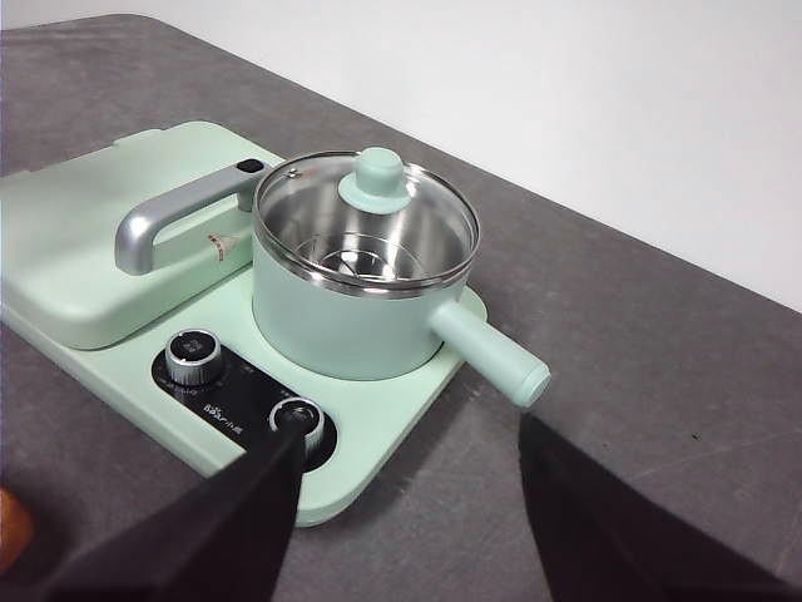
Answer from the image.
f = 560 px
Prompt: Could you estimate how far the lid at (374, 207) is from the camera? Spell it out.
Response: fourteen inches

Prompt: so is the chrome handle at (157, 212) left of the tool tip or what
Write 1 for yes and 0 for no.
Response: 1

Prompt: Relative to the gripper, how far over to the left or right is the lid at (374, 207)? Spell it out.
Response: left one inch

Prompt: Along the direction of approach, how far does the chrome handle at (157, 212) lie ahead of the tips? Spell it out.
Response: ten inches

